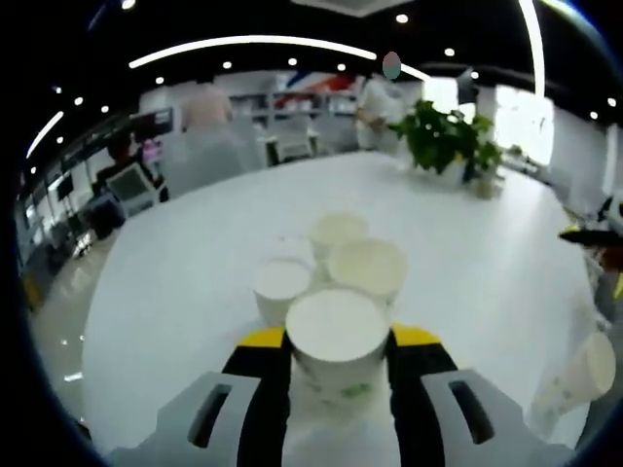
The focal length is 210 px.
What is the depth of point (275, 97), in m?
4.052
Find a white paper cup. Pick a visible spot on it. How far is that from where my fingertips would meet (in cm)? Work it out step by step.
Where the fingertips would meet: at (328, 319), depth ≈ 12.4 cm
White paper cup: at (368, 265), depth ≈ 18.7 cm
Forward = object depth − fingertip depth = 18.7 − 12.4 = 6.3 cm
Right of the fingertips ≈ 3.5 cm
Down from the fingertips ≈ -2.7 cm
Distance = √(forward² + right² + down²) = √(6.3² + 3.5² + (-2.7)²) = 7.7 cm
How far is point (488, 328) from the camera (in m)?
0.191
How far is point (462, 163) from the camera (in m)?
0.555
